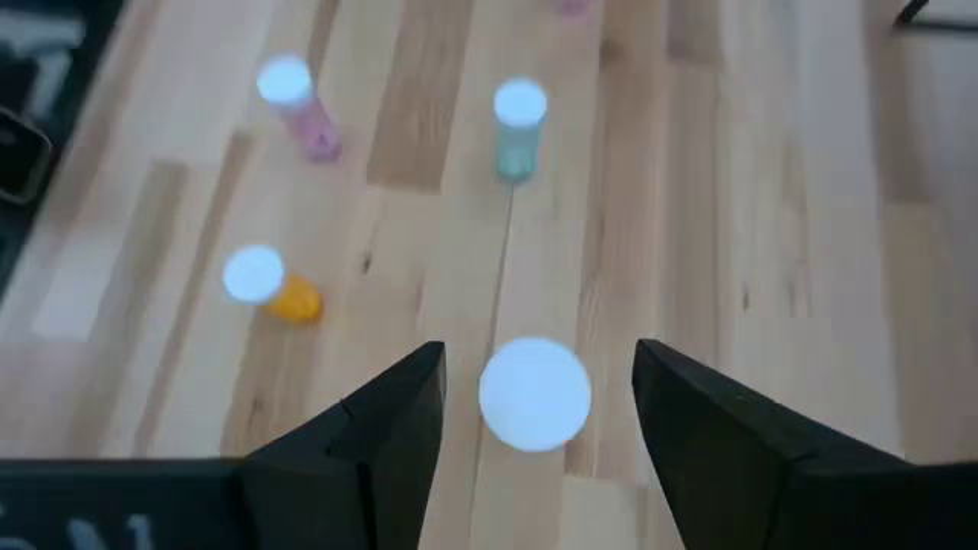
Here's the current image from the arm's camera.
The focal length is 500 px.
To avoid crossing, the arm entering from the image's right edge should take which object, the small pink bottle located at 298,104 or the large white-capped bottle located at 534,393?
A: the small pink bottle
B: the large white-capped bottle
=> B
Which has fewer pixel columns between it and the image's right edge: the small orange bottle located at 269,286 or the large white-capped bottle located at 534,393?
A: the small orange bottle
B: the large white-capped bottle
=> B
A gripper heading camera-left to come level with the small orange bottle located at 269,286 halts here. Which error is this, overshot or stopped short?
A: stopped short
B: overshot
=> A
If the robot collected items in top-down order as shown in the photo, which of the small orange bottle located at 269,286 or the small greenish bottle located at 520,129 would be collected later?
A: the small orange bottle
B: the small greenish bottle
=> A
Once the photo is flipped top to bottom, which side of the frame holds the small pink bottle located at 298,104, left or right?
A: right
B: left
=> B
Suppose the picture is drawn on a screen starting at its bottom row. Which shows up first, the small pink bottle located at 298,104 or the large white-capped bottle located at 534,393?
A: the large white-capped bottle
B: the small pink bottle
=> A
